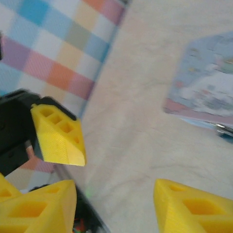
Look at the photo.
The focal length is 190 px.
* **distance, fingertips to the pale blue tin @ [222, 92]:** 8.4 inches
